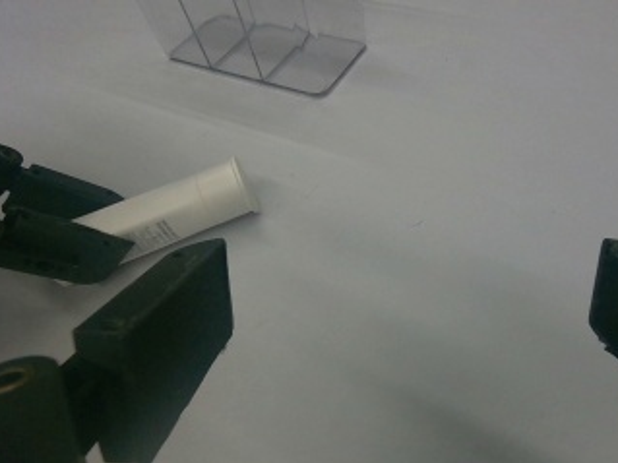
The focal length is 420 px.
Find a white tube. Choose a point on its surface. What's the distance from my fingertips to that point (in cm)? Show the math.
Where the fingertips would meet: pixel (404, 256), depth ≈ 11.2 cm
White tube: pixel (165, 216), depth ≈ 17.7 cm
Ahead = object depth - fingertip depth = 17.7 - 11.2 = 6.5 cm
Right of the fingertips ≈ -9.6 cm
Down from the fingertips ≈ -1.3 cm
Total distance = sqrt(ahead^2 + right^2 + down^2) = sqrt(6.5^2 + (-9.6)^2 + (-1.3)^2) = 11.7 cm
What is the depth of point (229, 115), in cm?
24.3
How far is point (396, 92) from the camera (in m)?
0.239
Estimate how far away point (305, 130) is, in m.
0.228
